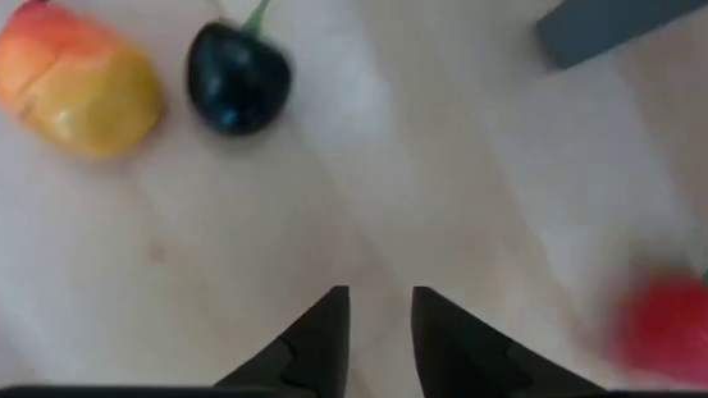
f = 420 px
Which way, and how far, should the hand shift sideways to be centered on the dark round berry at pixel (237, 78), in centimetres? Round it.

3 centimetres to the left

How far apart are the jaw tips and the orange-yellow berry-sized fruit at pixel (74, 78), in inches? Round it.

3 inches

